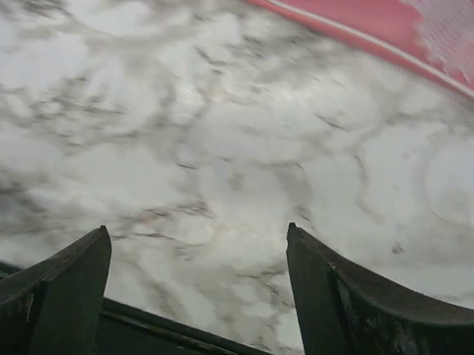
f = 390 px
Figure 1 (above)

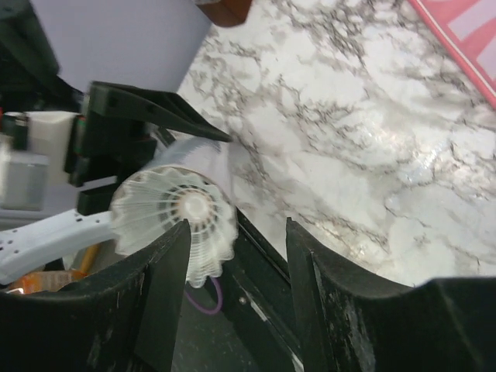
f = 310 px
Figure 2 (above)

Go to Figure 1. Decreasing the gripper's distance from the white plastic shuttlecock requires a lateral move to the right.
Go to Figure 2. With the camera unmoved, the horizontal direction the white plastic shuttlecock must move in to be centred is right.
